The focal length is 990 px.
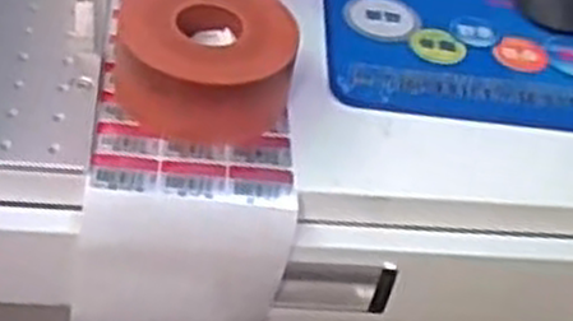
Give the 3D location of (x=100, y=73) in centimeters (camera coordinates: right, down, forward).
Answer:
(-10.7, -5.0, 56.1)

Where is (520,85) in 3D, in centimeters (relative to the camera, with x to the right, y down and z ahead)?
(14.1, -4.5, 61.5)

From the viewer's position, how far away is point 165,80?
50.4 cm

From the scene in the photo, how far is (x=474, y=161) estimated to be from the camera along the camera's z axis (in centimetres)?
56.3

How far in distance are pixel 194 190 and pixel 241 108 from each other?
54mm

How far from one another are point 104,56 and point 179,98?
0.273 feet

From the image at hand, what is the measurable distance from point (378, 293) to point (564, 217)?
0.110 m

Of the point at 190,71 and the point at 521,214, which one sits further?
the point at 521,214

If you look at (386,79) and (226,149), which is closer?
(226,149)

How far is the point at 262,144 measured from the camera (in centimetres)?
54.3

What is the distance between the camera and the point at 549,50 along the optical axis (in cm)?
65.3

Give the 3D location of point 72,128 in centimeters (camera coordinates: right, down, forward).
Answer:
(-11.4, -1.7, 52.3)

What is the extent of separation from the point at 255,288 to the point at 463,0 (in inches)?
10.16

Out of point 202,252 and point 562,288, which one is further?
point 562,288

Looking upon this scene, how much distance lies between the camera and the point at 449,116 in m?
0.588

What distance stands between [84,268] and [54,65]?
0.394 ft

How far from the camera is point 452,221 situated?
549 mm

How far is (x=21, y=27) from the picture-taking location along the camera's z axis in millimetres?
578

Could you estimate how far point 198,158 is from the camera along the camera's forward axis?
20.64 inches

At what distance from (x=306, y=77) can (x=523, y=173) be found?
0.440ft

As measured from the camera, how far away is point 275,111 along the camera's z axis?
1.823ft
